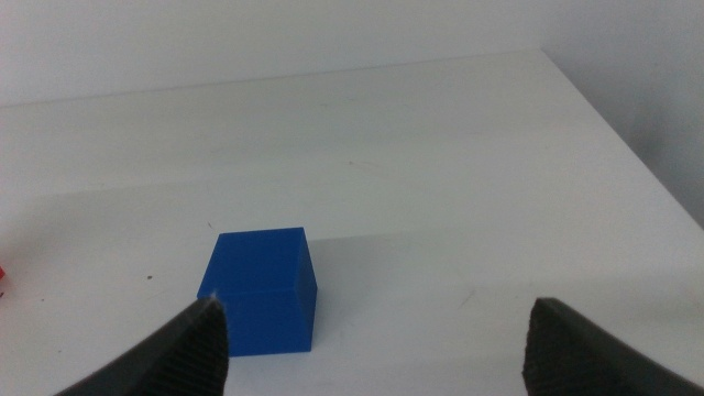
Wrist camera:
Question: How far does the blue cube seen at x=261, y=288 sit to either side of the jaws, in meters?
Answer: left: 0.051 m

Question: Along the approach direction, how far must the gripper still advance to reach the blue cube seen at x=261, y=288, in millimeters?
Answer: 119 mm

